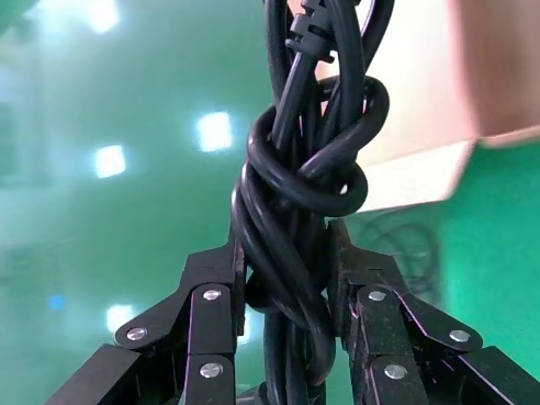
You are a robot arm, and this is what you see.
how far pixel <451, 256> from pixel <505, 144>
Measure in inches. Approximately 4.4 in.
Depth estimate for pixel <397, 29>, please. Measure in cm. Depth: 47.9 cm.
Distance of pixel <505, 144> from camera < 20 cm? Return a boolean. False
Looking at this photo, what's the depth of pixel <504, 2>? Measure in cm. 42.0 cm from the camera.
